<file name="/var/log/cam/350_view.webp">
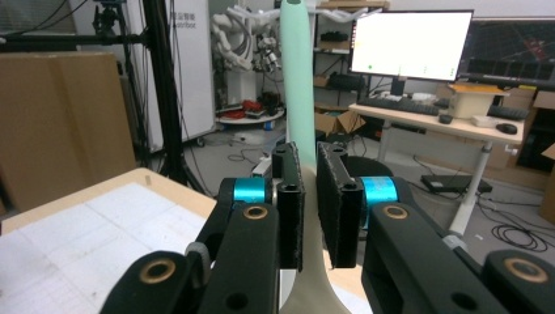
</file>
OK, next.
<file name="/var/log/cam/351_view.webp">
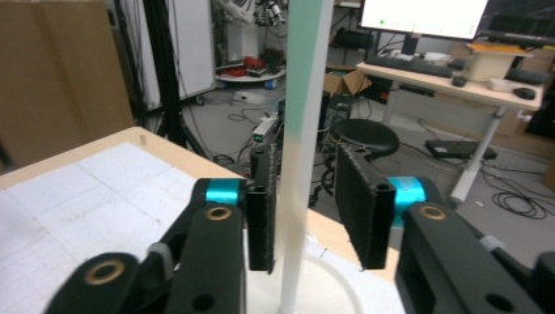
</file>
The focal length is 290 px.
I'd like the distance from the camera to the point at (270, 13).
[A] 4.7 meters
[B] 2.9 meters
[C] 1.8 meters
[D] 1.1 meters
B

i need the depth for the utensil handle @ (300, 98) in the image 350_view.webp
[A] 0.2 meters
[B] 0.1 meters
B

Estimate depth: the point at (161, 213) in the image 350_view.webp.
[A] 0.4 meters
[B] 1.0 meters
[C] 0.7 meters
C

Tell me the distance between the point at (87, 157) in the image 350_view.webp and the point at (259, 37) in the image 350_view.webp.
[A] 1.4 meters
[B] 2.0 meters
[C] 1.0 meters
B

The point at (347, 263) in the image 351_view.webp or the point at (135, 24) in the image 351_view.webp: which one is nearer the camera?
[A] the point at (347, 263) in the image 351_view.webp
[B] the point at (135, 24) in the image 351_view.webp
A

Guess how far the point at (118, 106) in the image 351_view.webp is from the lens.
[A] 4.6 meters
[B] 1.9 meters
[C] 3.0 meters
B

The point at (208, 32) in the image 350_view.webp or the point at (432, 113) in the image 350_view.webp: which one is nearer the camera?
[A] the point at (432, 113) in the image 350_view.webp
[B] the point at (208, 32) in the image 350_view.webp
A

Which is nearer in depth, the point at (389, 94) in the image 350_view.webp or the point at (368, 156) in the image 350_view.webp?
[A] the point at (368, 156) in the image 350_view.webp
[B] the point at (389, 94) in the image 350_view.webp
B

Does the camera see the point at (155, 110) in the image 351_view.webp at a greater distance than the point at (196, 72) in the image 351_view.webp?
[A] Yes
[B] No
B

